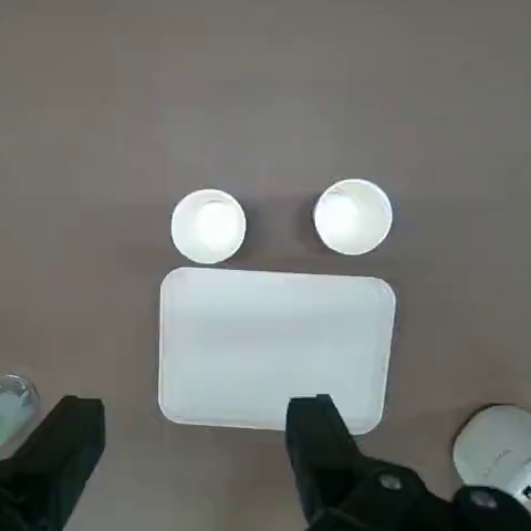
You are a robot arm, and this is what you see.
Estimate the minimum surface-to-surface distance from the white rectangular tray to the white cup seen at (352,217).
39 millimetres
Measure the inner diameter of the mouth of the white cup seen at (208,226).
73 millimetres
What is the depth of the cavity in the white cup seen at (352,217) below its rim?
102 millimetres
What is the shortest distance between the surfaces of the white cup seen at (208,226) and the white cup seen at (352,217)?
87 millimetres
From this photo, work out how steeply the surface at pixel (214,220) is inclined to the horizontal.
6 degrees
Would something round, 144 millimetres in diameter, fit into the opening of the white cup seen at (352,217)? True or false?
false
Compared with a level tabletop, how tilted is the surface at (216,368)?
0 degrees
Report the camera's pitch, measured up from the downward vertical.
9 degrees
